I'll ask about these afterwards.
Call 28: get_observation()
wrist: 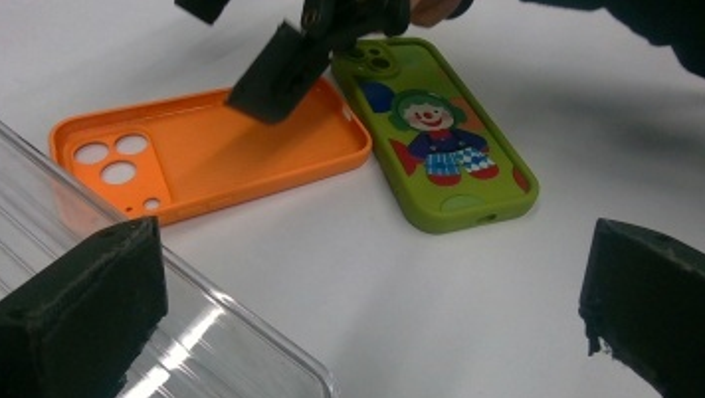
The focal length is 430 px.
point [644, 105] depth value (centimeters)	32.0
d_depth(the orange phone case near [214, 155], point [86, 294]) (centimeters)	16.6
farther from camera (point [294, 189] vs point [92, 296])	point [294, 189]
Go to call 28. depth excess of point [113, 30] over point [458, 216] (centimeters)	7.2
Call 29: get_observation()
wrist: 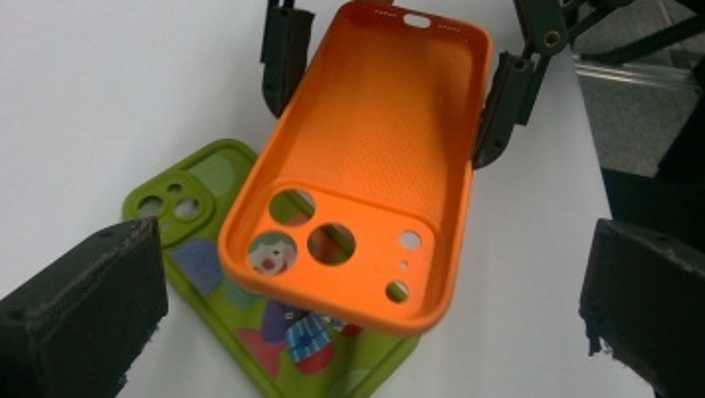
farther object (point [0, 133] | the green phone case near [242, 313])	point [0, 133]
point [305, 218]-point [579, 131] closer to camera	point [305, 218]
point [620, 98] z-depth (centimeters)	142.3
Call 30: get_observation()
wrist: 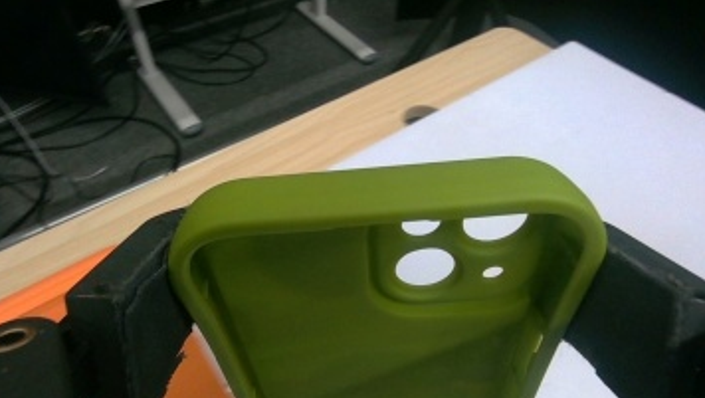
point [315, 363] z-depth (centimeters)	9.9
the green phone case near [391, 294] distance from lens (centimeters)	9.0
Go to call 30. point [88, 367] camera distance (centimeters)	6.3
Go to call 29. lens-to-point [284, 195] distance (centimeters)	16.0
